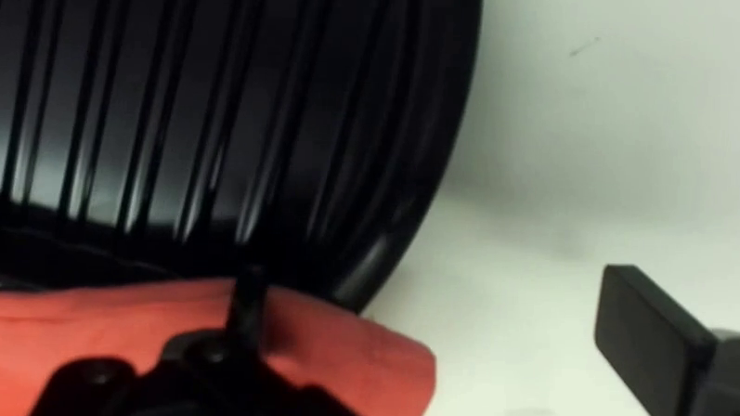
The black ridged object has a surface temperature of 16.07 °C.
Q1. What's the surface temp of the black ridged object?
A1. The black ridged object's surface is at 16.07 °C.

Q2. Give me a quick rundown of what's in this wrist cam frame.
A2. A black ridged, tray-like object with a rounded corner fills the upper left, on a white surface. A soft orange-red item, probably cloth, lies along its lower edge. Dark gripper parts show at the bottom left and the right edge.

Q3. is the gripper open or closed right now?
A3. Looks open.

Q4. depth of pixel (415, 10)
(Unit: cm)
A4. about 16.6 cm

Q5. How far is pixel (506, 404) from the tray seen at (167, 58) (cm)?
A5. about 14.1 cm

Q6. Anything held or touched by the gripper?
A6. The left finger seems to be touching or right over the orange-red material, but nothing looks clamped between the fingers.

